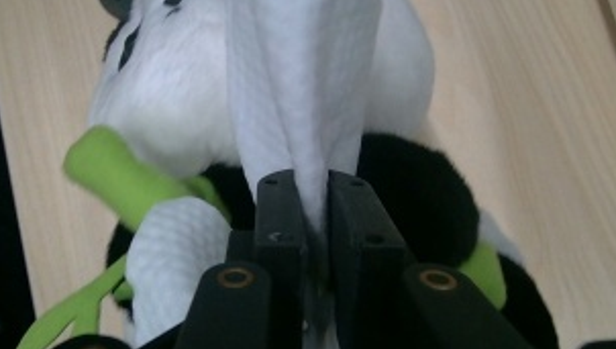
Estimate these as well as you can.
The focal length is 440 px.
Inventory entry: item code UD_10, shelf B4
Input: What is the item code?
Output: UD_10
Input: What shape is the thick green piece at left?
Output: It is roughly a cylinder with a rounded end.
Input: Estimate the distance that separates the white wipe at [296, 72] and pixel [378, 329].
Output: ~5.6 centimeters
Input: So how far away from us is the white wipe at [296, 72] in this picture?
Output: Maybe 9.9 centimeters.
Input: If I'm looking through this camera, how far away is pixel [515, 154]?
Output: It's about 24.7 centimeters away.
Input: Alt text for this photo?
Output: A black gripper pinches a white cloth above a plush panda lying on a wooden surface.
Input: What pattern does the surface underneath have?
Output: It has a light wood-grain pattern.
